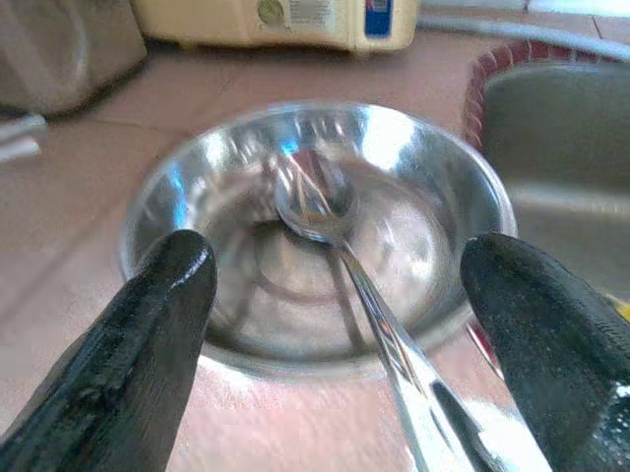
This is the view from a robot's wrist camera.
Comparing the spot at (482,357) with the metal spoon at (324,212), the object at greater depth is the metal spoon at (324,212).
